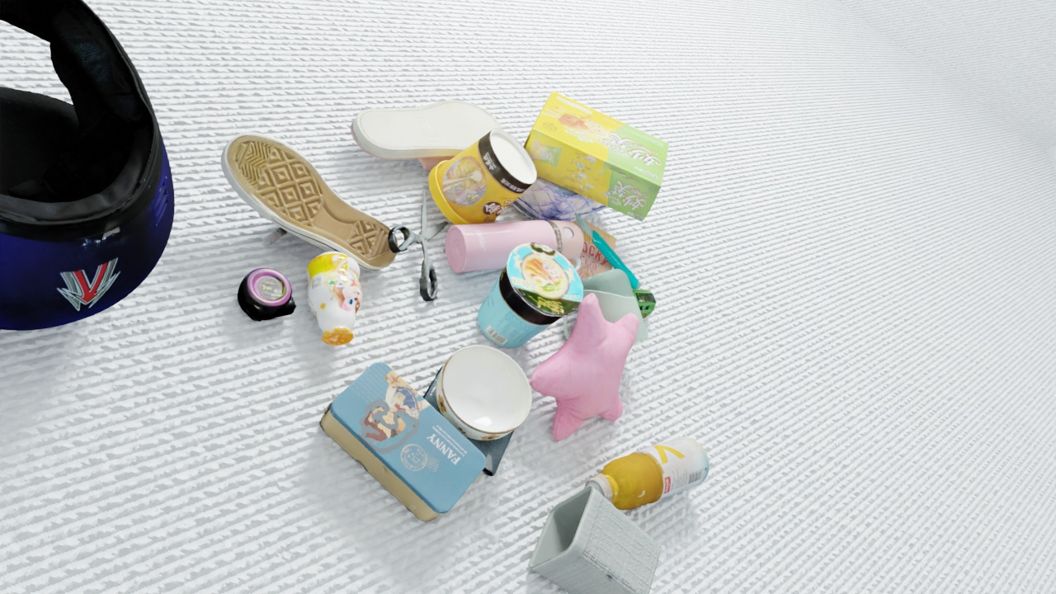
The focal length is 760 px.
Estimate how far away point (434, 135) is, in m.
1.10
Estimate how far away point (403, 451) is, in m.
0.79
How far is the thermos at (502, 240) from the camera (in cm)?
107.1
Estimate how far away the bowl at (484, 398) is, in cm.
88.7
